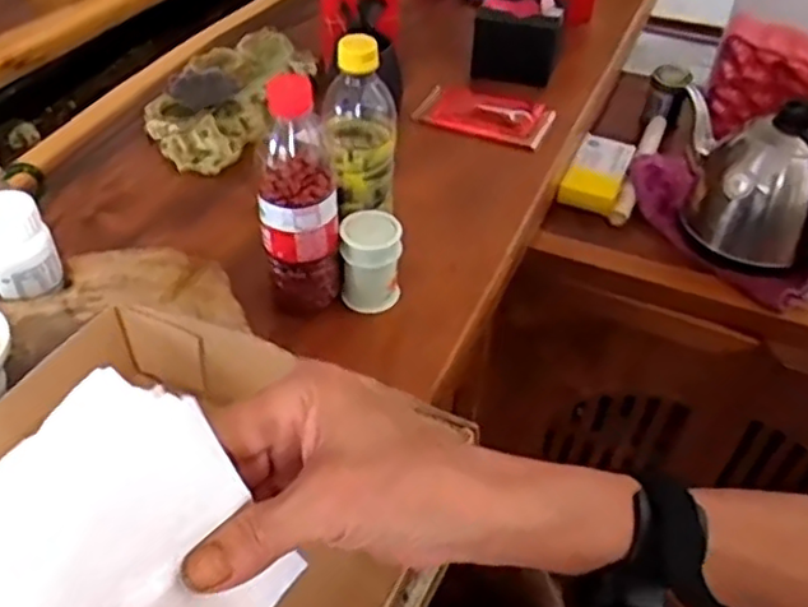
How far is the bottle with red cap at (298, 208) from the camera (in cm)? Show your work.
Opposite edges: (288, 72), (306, 314)
Physical size ≈ 19.4 cm
Apparent size = √((306 − 288)² + (314 − 72)²) = 243 px
Focal length ≈ 810 px
Distance from the camera = focal length × physical size / apparent size = 810 × 19.4 / 243 = 64.7 cm
